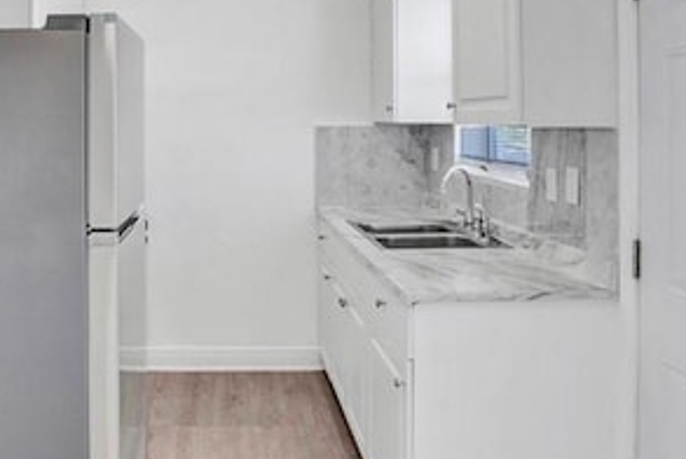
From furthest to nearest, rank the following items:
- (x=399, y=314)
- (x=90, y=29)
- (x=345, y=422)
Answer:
1. (x=345, y=422)
2. (x=399, y=314)
3. (x=90, y=29)

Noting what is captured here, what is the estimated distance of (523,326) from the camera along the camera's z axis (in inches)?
93.8

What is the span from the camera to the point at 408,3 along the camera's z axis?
3665mm

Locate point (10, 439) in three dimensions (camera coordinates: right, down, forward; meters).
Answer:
(-0.97, 0.60, 2.15)

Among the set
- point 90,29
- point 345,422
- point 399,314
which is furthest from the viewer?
point 345,422

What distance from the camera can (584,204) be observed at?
2.63 m

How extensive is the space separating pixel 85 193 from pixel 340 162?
237cm

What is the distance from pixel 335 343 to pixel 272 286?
2.52 ft

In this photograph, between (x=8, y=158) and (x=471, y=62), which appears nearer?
(x=8, y=158)

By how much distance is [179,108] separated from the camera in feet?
13.7

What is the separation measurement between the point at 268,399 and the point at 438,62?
1944mm

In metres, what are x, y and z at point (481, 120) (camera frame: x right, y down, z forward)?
(0.48, -0.39, 2.65)

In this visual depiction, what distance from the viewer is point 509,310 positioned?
2.37 m

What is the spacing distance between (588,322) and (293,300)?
2.24m

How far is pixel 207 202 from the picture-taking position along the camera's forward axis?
4.26 meters

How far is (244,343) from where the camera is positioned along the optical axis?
4.39 metres

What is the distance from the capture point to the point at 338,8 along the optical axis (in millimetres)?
4239

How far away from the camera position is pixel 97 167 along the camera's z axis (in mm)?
2091

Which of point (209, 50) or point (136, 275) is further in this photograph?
point (209, 50)

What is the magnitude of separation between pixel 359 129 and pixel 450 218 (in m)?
0.79

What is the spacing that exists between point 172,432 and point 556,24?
247 centimetres

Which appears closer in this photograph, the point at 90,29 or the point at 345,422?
the point at 90,29

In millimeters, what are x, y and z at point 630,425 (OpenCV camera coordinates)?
(834, 559, 2418)
